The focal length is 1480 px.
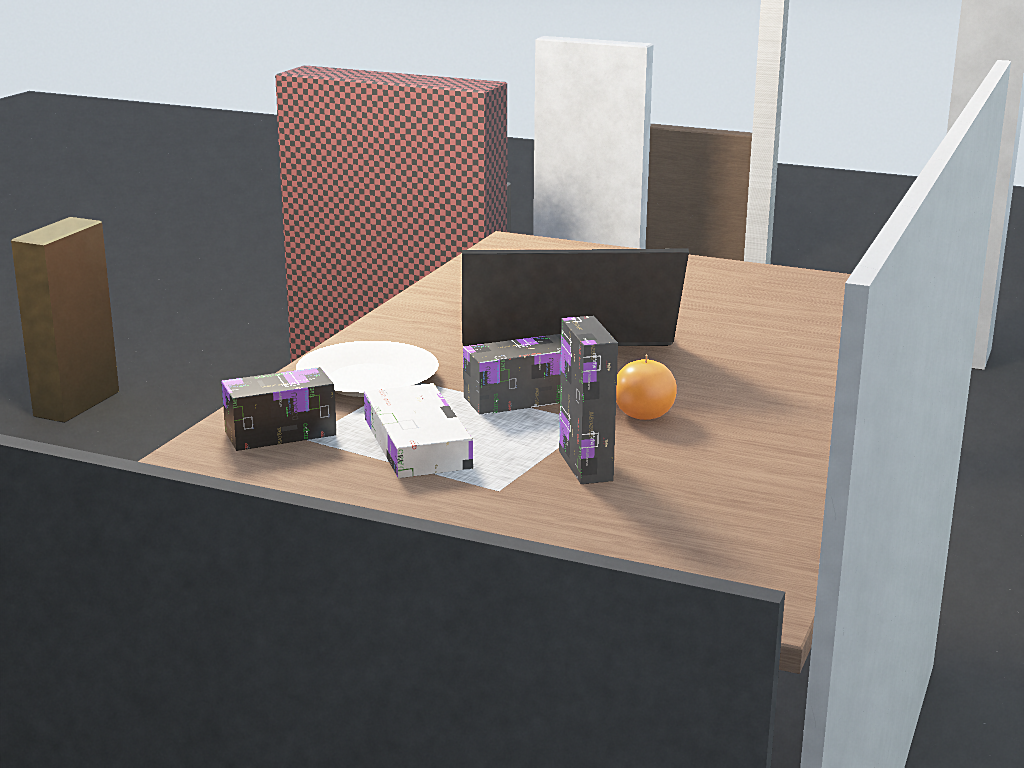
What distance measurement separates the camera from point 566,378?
172.4 cm

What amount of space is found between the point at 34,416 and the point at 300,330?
0.709 metres

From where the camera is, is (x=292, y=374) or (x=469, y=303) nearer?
(x=292, y=374)

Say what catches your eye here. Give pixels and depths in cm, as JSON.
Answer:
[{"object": "box", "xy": [512, 374], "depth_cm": 188.6}]

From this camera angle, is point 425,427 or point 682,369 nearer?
point 425,427

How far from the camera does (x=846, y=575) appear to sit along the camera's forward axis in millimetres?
1366

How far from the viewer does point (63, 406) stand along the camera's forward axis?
362.0cm

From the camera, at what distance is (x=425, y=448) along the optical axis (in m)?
1.712

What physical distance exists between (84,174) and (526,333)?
4304 millimetres

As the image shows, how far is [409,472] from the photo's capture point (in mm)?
1717

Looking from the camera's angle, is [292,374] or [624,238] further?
[624,238]

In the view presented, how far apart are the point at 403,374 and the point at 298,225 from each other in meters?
1.896

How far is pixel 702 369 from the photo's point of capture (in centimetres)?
204.3

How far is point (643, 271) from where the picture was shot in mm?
2004

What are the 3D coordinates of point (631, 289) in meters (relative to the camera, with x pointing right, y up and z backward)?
(0.164, 0.129, -2.032)

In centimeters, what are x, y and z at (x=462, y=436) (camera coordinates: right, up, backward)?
(-5.8, -6.1, -173.1)

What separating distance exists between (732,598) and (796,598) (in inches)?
11.90

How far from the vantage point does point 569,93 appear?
4099mm
